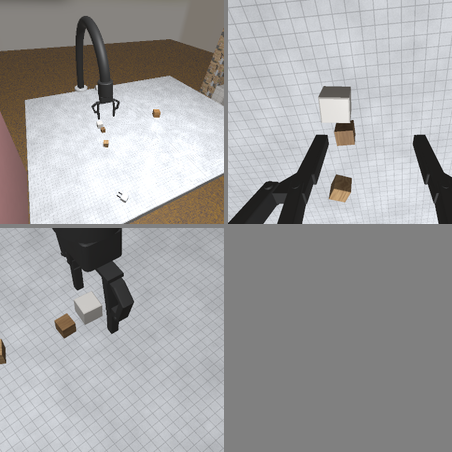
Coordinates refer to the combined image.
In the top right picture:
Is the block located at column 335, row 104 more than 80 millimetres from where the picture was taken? Yes.
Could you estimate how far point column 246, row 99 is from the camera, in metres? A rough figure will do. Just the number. 0.21
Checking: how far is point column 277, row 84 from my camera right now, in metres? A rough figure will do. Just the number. 0.19
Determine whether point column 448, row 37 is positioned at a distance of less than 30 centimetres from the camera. Yes.
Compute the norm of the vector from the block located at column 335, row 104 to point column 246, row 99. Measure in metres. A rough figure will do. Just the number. 0.10
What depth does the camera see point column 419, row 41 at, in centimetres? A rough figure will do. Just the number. 15
